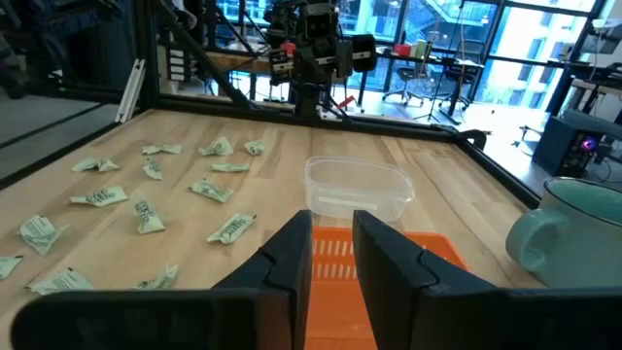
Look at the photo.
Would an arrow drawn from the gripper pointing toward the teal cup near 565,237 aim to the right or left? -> right
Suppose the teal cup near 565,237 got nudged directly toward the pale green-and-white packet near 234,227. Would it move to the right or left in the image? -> left
